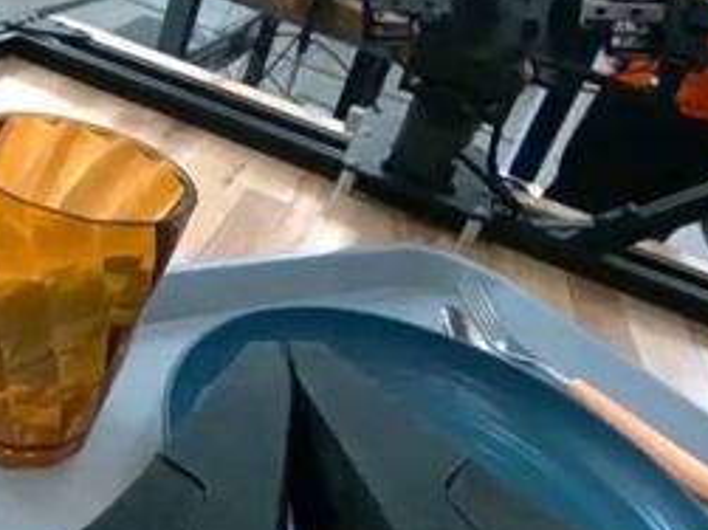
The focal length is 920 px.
Between pixel (418, 497) and pixel (458, 280), the greater distance from the camera belongs to pixel (458, 280).
The camera is separated from pixel (29, 210) by 27.8 centimeters.
Along the camera's viewing axis, pixel (1, 342) is 30.4 centimeters out.
Comparing how far pixel (599, 520) and pixel (610, 255) are from the camera, the farther is pixel (610, 255).
Pixel (7, 359) is at a depth of 30.7 centimeters.
